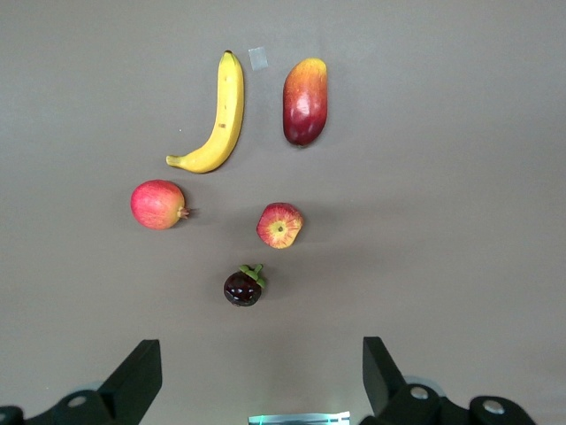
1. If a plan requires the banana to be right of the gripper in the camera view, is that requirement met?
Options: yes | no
no
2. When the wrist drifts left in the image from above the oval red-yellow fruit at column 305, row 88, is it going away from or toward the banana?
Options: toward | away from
toward
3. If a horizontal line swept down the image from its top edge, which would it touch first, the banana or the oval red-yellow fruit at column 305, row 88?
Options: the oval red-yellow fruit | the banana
the oval red-yellow fruit
